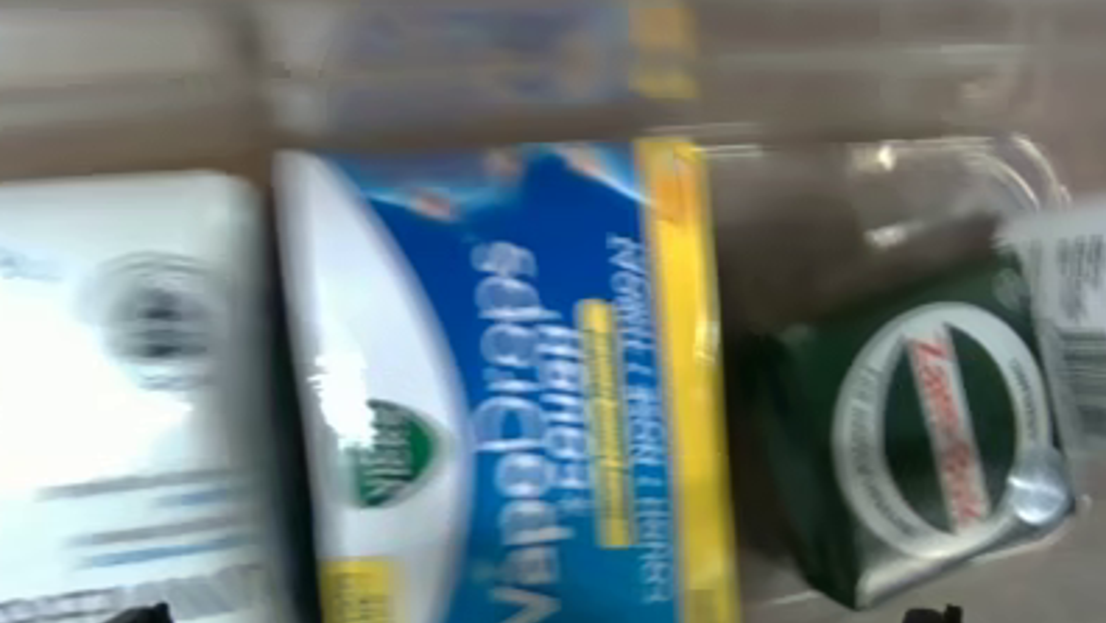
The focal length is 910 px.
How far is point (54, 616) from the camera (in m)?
0.142
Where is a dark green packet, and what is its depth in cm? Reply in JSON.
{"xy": [895, 389], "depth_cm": 19.1}
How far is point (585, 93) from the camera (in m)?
0.207
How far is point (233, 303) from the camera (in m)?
0.150
